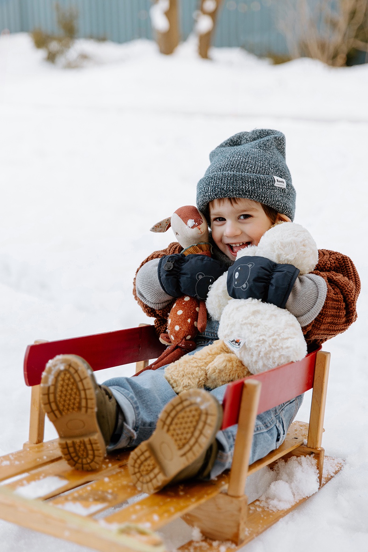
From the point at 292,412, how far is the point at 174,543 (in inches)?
18.3

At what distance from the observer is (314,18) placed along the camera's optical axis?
589cm

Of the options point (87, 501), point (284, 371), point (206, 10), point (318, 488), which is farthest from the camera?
point (206, 10)

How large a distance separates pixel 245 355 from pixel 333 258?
41cm

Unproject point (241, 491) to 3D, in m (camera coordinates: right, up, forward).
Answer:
(0.12, -0.45, 1.11)

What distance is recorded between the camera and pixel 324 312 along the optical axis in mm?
1345

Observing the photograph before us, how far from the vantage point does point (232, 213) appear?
1.55 meters

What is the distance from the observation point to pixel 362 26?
5766mm

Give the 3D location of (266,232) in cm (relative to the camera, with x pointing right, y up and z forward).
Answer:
(21, 11, 139)

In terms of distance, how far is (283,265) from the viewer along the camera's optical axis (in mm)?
1303

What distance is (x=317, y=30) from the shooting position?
19.4 feet

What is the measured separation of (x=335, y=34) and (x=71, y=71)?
2909mm

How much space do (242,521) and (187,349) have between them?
0.52 metres

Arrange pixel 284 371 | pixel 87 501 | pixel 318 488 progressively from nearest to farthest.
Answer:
pixel 87 501, pixel 284 371, pixel 318 488

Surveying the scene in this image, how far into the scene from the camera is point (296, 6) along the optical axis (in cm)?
585

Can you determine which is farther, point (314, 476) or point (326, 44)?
point (326, 44)

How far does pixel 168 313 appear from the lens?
163cm

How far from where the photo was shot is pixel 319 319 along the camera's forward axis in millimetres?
1360

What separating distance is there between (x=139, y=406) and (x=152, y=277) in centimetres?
43

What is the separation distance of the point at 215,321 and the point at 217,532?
1.84 ft

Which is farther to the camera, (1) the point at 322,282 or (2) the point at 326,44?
(2) the point at 326,44

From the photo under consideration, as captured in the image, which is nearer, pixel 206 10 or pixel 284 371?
pixel 284 371

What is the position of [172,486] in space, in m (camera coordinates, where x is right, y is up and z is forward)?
(-0.02, -0.43, 1.10)
